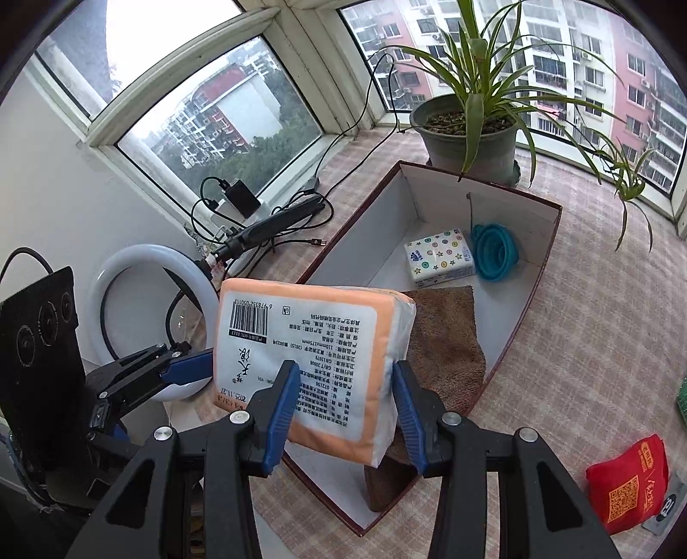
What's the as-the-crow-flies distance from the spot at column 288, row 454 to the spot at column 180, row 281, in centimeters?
The distance is about 28.4 cm.
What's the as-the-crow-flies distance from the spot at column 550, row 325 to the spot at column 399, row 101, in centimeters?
The distance is about 53.5 cm.
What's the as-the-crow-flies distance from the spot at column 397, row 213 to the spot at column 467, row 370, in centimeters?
The distance is about 20.4 cm.
